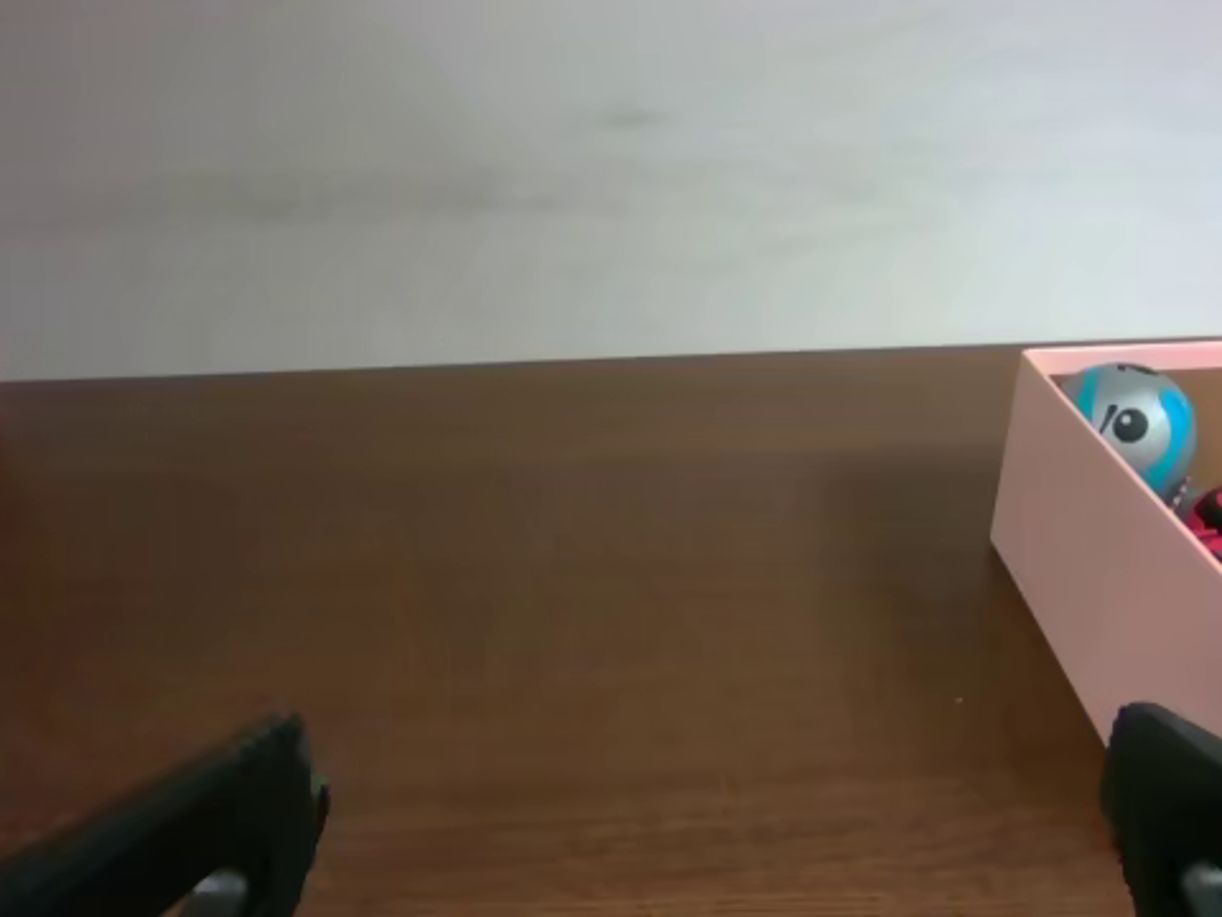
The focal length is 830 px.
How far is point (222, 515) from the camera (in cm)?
45.7
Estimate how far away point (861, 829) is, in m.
0.28
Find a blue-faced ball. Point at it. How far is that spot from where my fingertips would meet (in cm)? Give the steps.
Where the fingertips would meet: at (713, 753), depth ≈ 9.5 cm
Blue-faced ball: at (1134, 406), depth ≈ 32.1 cm
Ahead = object depth − fingertip depth = 32.1 − 9.5 = 22.6 cm
Right of the fingertips ≈ 16.2 cm
Down from the fingertips ≈ -5.5 cm
Straight-line distance = √(ahead² + right² + down²) = √(22.6² + 16.2² + (-5.5)²) = 28.3 cm
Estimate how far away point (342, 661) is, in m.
0.35
